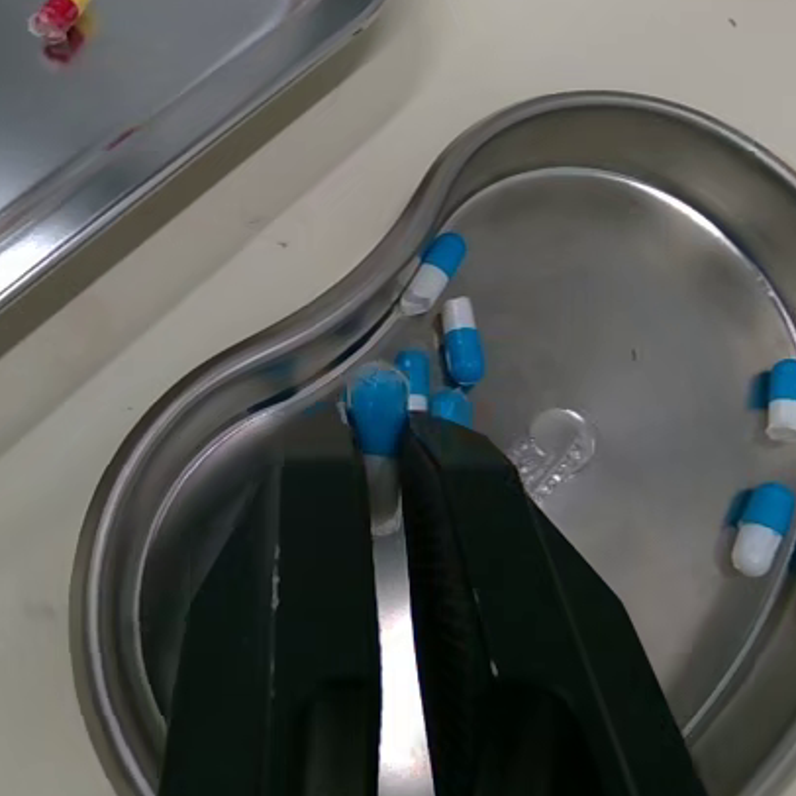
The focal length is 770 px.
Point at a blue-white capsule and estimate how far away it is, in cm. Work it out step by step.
Pixel: (461, 340)
Edges: (453, 300), (470, 385)
Apparent size = sqrt((470 - 453)^2 + (385 - 300)^2) = 87 px
Real size ≈ 1.9 cm
Distance = focal length * real size / apparent size = 770 * 1.9 / 87 = 16.8 cm
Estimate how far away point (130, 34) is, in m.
0.20
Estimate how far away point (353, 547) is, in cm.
6.8
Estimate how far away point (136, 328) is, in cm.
16.4
